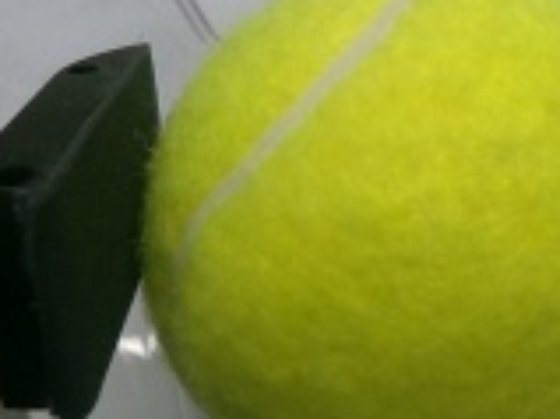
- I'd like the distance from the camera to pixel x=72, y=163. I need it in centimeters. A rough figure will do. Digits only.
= 8
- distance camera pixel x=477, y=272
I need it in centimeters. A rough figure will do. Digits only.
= 8
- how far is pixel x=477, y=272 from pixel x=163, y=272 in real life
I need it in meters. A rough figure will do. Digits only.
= 0.04
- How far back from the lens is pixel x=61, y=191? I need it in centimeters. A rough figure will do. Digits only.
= 8
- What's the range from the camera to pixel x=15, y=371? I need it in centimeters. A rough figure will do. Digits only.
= 9
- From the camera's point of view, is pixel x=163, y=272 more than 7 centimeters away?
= Yes
